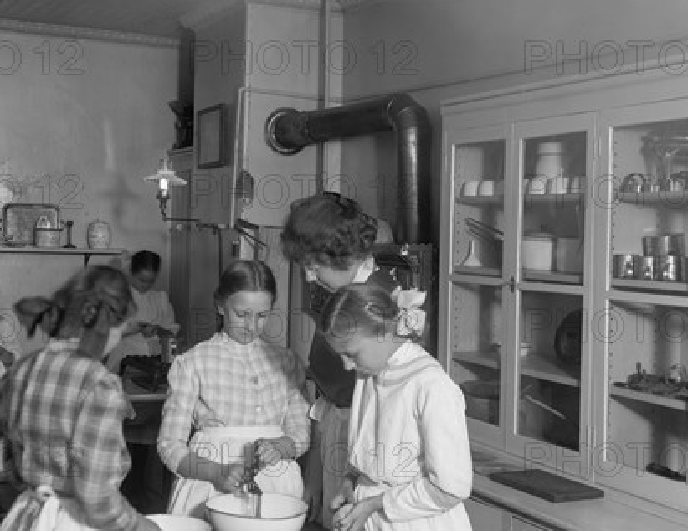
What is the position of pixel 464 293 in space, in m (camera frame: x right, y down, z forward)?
(0.55, 0.13, 5.00)

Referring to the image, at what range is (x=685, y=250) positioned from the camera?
3744 mm

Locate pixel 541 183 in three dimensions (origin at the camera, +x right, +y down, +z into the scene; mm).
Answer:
(803, -333, 4424)

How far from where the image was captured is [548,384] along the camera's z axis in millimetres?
4413

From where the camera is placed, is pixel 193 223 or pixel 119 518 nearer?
pixel 119 518

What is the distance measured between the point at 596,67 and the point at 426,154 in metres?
1.24

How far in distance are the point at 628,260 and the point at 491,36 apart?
6.33 feet

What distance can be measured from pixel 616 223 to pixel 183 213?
195 inches

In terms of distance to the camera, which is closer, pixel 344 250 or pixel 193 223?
pixel 344 250

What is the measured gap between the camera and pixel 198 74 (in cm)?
789

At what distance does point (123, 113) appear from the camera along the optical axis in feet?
28.3

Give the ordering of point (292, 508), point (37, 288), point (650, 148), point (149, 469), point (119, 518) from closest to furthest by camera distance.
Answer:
point (119, 518) < point (292, 508) < point (650, 148) < point (149, 469) < point (37, 288)

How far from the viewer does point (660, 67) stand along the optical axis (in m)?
3.74

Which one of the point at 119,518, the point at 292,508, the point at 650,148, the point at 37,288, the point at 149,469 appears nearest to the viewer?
the point at 119,518

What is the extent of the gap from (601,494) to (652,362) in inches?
21.3

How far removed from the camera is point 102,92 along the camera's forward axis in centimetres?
857

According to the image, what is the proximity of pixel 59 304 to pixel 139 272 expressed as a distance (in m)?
5.53

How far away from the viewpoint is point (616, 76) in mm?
3960

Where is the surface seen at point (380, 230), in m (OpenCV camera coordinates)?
(0.19, -0.18, 5.71)

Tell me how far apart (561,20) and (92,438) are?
3.31 m

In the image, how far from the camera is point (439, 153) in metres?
5.96

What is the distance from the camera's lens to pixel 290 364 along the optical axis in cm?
377

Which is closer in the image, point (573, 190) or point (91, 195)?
point (573, 190)
